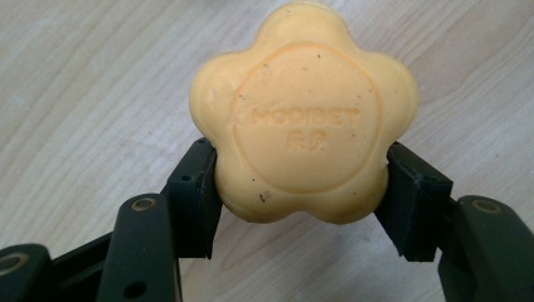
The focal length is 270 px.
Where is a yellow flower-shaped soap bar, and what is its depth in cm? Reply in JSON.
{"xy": [305, 102], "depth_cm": 6.2}
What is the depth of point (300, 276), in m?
0.135
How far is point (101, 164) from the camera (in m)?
0.135
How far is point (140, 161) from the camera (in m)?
0.133
